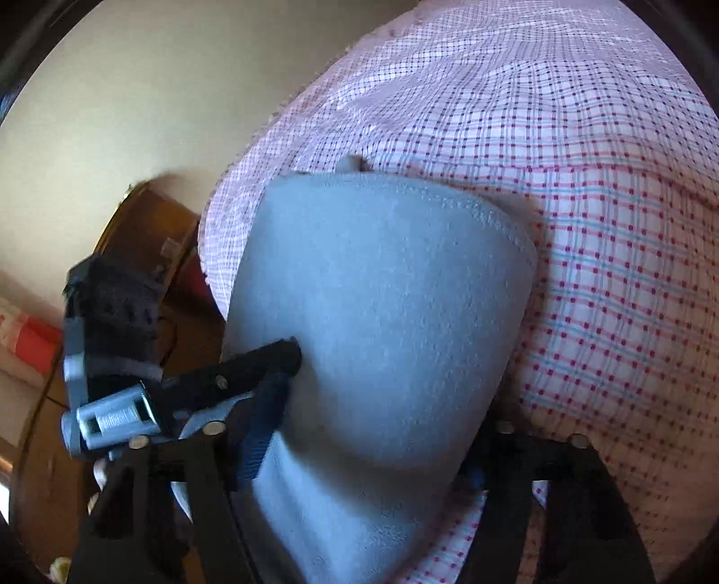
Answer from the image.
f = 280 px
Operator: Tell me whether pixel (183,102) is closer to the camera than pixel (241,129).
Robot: Yes.
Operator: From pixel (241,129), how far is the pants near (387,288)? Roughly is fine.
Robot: 164 cm.
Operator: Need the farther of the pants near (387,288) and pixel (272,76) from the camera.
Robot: Pixel (272,76).
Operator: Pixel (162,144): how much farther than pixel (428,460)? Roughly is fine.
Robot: 92 cm.
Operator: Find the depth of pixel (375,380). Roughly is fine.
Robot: 8 cm.
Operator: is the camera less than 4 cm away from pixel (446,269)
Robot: No.
